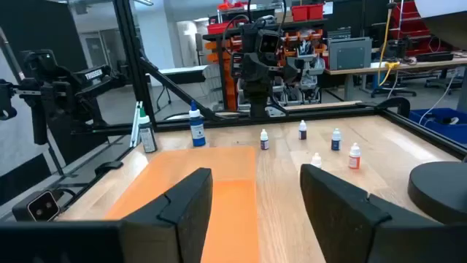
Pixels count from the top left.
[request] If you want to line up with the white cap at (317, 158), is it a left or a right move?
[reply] Right.
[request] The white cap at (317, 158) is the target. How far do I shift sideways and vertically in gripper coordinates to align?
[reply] 0.135m to the right, then 0.134m down.
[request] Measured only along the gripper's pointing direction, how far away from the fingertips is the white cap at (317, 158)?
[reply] Roughly 0.281m.
